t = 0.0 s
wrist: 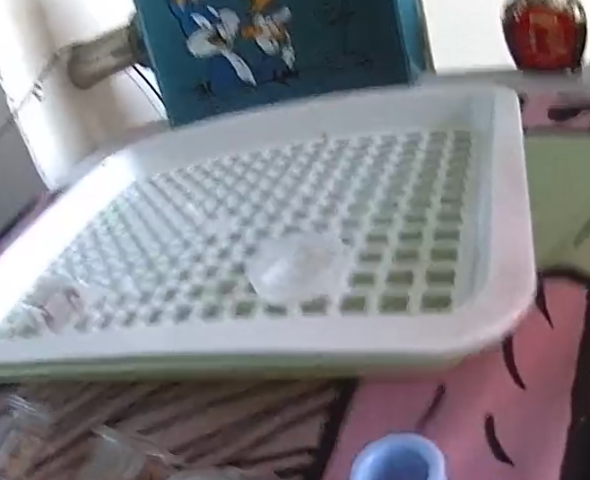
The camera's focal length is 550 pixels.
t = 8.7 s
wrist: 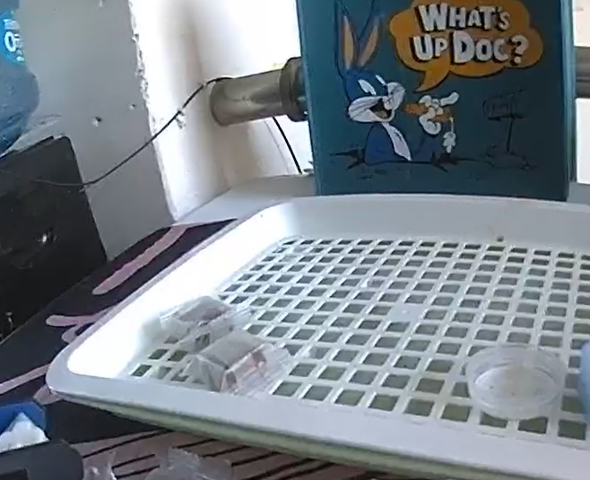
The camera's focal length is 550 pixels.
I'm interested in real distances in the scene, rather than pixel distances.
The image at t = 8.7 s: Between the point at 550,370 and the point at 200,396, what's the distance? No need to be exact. 6 in.
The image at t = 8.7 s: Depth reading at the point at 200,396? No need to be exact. 8 in.
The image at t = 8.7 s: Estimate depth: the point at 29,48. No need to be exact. 25 in.
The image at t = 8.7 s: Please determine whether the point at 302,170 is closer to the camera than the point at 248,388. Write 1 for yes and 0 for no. 0
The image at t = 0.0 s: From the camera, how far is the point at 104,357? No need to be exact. 7 in.
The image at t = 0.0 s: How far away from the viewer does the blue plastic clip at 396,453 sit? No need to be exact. 5 in.
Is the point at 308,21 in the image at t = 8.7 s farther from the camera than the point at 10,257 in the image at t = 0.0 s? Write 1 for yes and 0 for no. 1
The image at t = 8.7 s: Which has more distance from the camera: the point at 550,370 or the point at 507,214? The point at 507,214.
